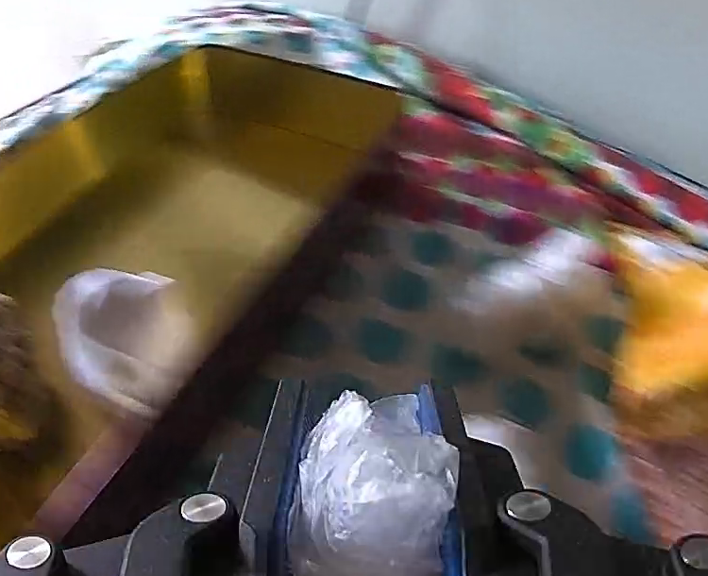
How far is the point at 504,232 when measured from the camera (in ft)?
1.010

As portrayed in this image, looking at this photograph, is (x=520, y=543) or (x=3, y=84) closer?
(x=520, y=543)

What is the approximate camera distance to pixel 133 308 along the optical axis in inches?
7.37

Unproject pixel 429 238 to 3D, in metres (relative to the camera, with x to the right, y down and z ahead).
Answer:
(0.039, -0.025, 0.299)

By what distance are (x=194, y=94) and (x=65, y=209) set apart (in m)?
0.118

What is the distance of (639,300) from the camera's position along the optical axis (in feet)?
0.797

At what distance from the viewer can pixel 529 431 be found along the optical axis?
222 mm

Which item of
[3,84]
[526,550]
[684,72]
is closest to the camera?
[526,550]

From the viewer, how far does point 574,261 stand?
23.1 cm

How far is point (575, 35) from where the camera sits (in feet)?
1.218

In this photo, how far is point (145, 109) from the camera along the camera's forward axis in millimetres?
321

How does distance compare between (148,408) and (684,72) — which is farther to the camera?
(684,72)

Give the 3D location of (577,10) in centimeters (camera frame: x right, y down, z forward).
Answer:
(16.0, -19.6, 36.0)

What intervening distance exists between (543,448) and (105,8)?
0.767 m

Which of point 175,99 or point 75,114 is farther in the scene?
point 175,99

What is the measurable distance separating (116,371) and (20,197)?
145 millimetres

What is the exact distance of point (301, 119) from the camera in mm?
345

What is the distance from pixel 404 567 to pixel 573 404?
6.67 inches

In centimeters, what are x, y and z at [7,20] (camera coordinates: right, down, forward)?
(-67.6, -50.3, 89.0)

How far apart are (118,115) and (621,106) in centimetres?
34.3

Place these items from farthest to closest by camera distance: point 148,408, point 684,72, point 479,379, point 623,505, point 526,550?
point 684,72, point 479,379, point 623,505, point 148,408, point 526,550

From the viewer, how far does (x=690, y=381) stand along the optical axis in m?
0.193

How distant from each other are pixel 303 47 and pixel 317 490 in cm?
39.3
